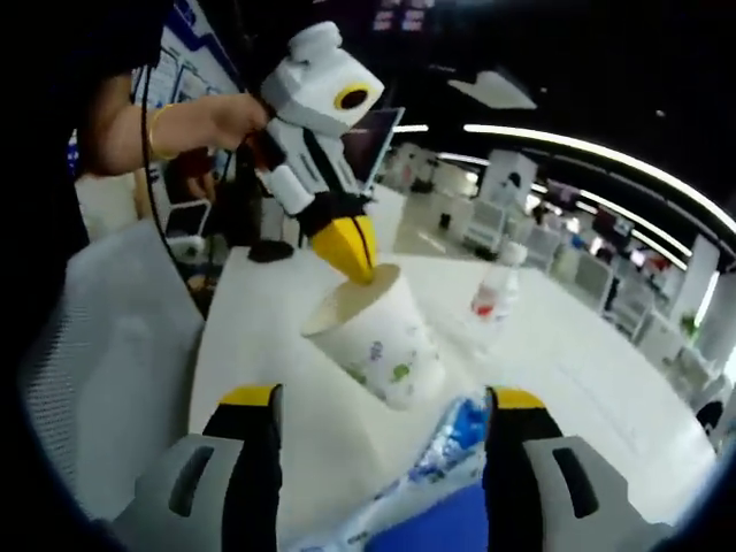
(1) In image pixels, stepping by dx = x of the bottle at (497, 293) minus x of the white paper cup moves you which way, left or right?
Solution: right
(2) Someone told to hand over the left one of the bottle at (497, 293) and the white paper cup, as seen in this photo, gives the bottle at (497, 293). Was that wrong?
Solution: yes
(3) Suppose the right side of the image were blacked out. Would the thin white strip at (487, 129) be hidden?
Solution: yes
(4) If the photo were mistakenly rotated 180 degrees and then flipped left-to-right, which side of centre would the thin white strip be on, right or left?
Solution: right
